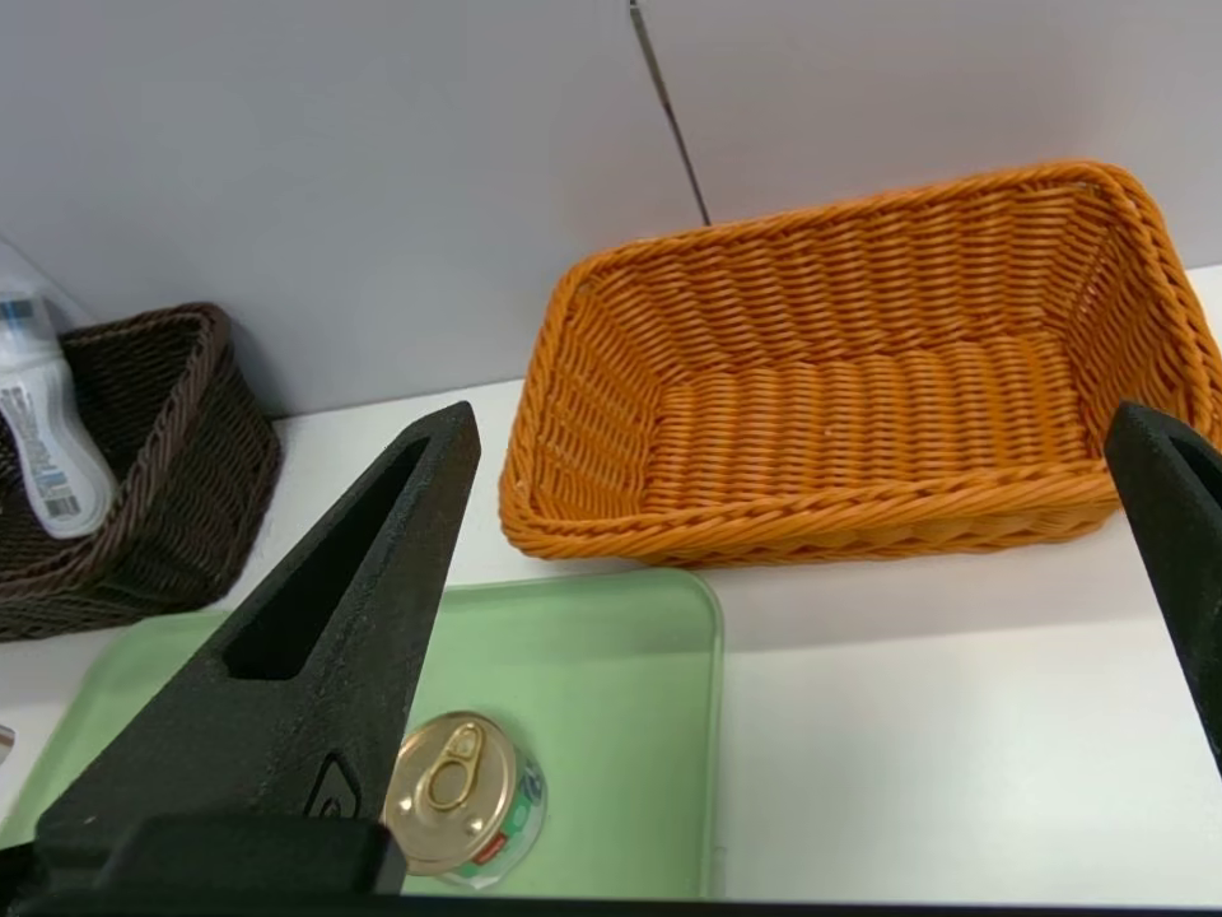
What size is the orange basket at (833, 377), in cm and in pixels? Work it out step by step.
True span ≈ 29.9 cm
Opposite edges: (508, 451), (1204, 324)
Span in the image = √((1204 − 508)² + (451 − 324)²) = 707 px
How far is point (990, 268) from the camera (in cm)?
43.0
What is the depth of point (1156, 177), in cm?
41.9
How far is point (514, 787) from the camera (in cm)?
33.6
